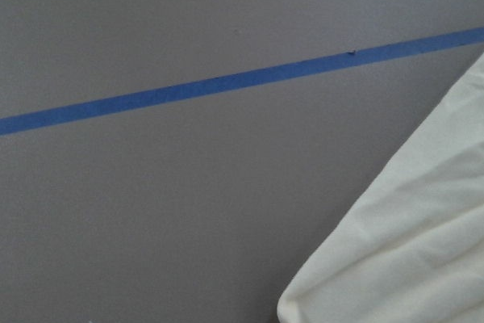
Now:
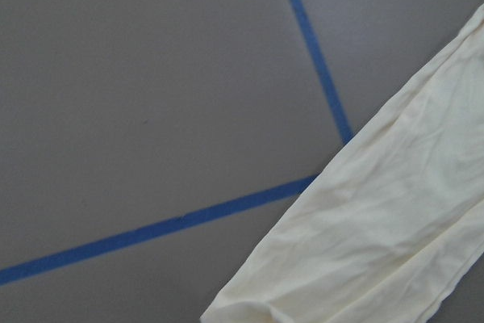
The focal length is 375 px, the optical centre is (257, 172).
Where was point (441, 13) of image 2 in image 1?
out of view
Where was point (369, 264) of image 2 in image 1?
out of view
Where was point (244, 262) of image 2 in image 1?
[435, 106]
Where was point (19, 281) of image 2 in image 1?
[163, 109]
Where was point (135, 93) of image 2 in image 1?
out of view
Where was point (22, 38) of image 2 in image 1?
out of view
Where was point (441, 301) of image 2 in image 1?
out of view
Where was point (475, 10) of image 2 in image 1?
out of view
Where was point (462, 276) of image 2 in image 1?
out of view
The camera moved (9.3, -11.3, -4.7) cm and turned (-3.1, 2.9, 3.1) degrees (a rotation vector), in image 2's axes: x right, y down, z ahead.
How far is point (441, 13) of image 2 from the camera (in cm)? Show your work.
Same point in image 1: out of view, so can't triangulate
Depth: about 32.5 cm
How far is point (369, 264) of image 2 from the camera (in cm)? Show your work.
Same point in image 1: out of view, so can't triangulate
Depth: about 25.5 cm
